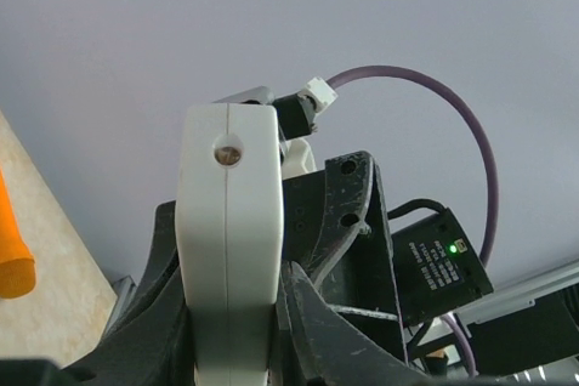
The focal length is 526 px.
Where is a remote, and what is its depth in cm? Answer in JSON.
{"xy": [228, 229], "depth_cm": 9.4}
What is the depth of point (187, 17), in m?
0.723
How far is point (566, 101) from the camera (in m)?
0.768
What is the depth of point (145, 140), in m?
0.785
